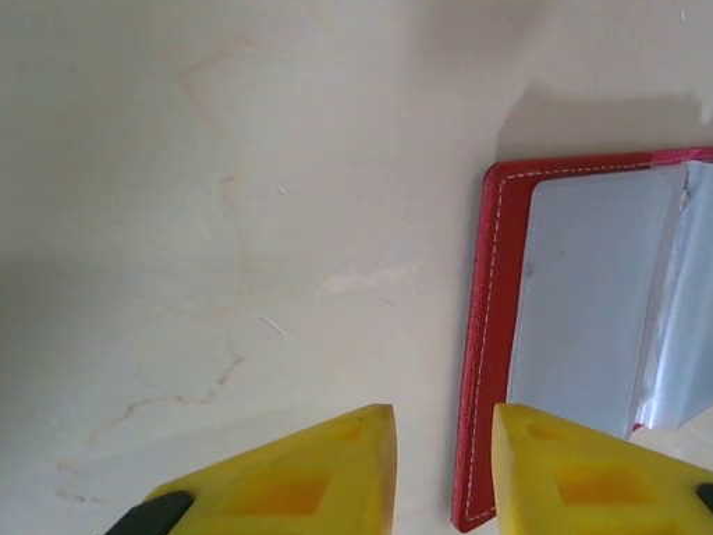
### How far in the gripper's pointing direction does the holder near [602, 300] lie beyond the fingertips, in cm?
About 5.9 centimeters.

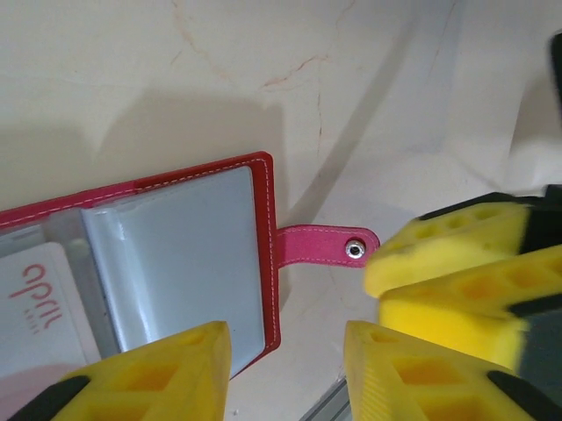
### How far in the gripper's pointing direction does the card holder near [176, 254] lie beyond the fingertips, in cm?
About 3.2 centimeters.

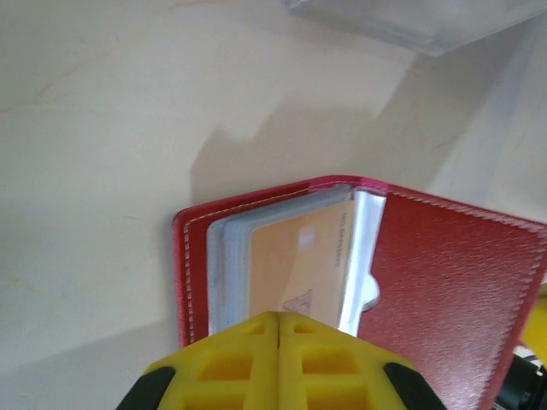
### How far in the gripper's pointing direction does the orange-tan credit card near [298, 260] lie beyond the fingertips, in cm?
About 3.2 centimeters.

